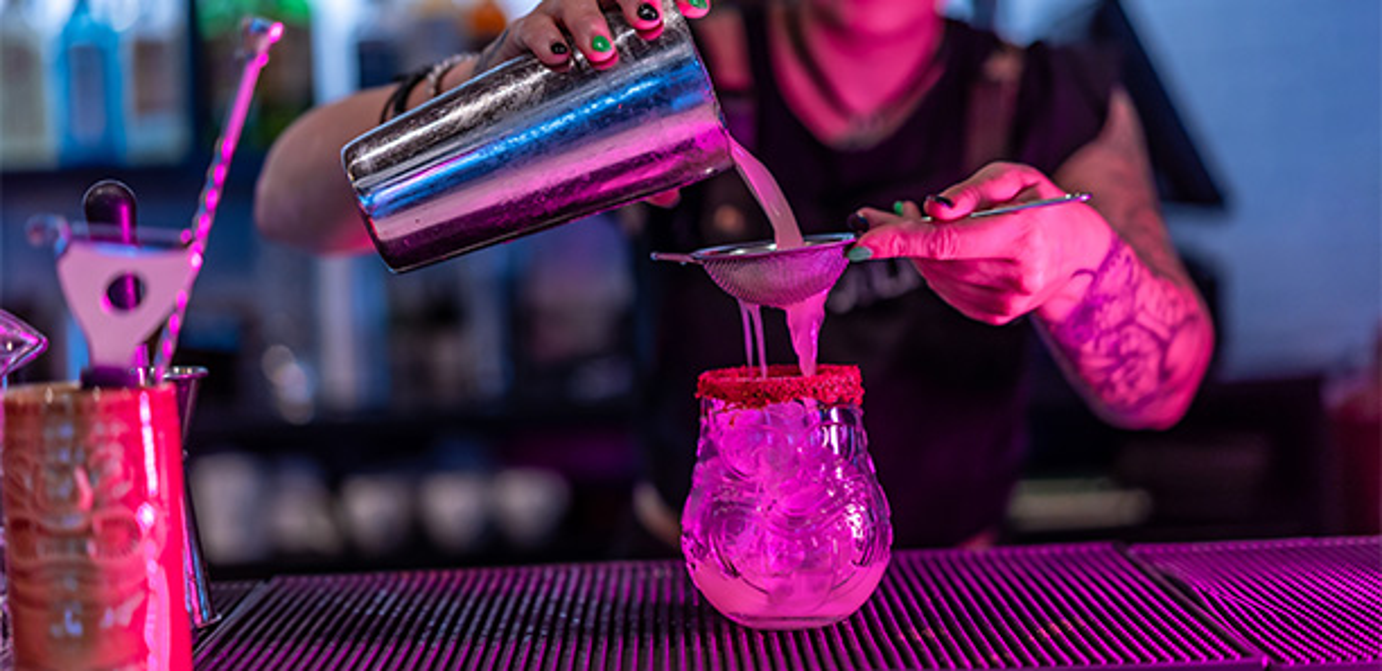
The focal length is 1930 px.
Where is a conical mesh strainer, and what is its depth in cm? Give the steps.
Pixel: (771, 267)
Endpoints: (653, 258), (847, 265)
Span in the image = sqrt((847 - 653)^2 + (265 - 258)^2) = 194 px
Actual span: about 9.5 cm
Distance = focal length * actual span / span in the image = 1930 * 9.5 / 194 = 94.5 cm
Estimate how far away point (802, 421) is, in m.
0.911
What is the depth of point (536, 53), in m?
0.943
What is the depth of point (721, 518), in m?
0.918
